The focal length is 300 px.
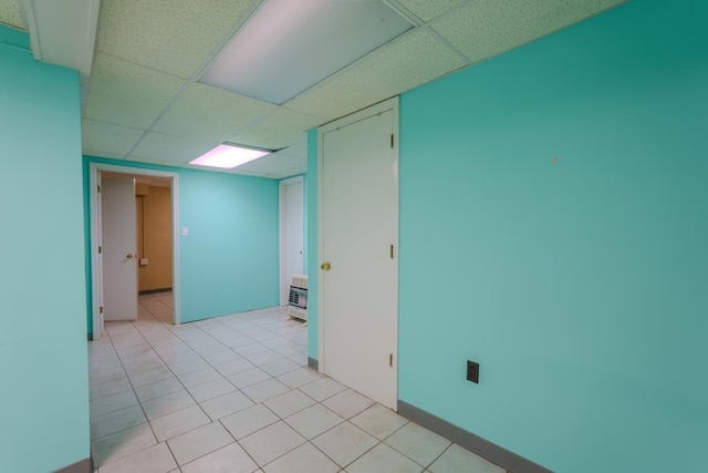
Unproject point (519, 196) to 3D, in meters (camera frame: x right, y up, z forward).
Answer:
(0.93, 0.22, 1.71)

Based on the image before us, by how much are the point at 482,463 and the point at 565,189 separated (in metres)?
1.64

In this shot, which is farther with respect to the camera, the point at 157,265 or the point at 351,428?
the point at 157,265

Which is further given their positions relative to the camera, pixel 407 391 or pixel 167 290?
pixel 167 290

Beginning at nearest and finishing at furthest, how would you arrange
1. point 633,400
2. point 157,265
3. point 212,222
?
point 633,400
point 212,222
point 157,265

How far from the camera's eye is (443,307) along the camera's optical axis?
205cm

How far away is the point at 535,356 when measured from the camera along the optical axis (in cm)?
166

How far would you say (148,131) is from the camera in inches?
117

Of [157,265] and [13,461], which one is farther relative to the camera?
[157,265]

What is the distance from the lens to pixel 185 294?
15.1 ft

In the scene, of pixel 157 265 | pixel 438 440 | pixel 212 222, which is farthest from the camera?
pixel 157 265

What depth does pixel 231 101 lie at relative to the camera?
7.59ft

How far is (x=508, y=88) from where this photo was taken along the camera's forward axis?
1.74 meters

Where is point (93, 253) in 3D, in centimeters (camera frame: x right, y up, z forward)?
(-346, -22, 403)

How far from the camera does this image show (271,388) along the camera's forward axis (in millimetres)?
2719

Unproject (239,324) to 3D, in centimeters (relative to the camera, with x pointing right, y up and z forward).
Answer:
(-172, -132, 457)

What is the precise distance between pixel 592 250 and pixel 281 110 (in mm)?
2319

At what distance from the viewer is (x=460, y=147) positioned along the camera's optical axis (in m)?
1.95

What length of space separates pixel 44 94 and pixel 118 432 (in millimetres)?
2173

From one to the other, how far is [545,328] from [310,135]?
2.55 metres

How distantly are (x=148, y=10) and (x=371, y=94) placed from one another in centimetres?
137

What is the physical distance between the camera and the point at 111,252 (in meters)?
4.64

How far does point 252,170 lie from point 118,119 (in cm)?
216
